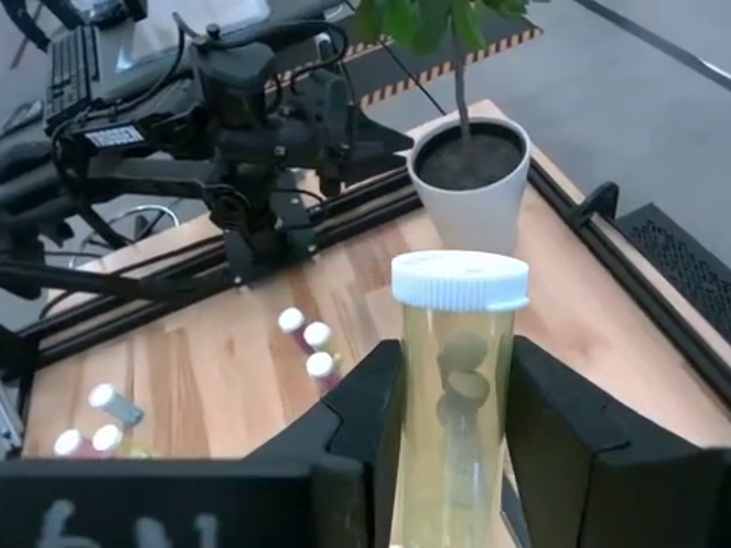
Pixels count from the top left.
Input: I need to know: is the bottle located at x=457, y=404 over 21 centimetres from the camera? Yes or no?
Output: no
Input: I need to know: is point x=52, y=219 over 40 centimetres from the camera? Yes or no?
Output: yes
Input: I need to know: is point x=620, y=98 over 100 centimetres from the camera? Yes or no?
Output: yes
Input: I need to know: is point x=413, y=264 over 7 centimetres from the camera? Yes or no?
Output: yes
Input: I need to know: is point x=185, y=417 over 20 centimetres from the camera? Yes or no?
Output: yes
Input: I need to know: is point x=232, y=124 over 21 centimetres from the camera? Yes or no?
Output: yes
